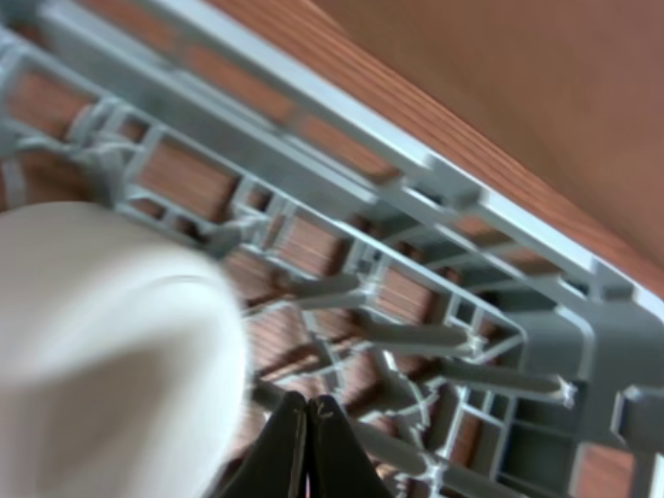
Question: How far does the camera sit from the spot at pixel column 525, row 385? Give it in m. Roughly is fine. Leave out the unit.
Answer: 0.22

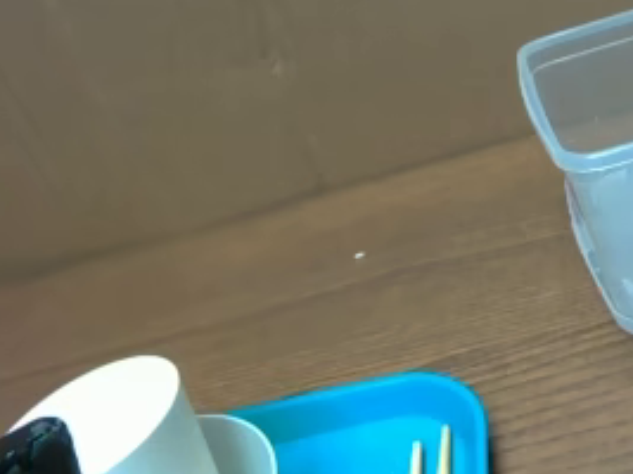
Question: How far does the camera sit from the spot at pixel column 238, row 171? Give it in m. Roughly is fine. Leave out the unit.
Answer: 0.67

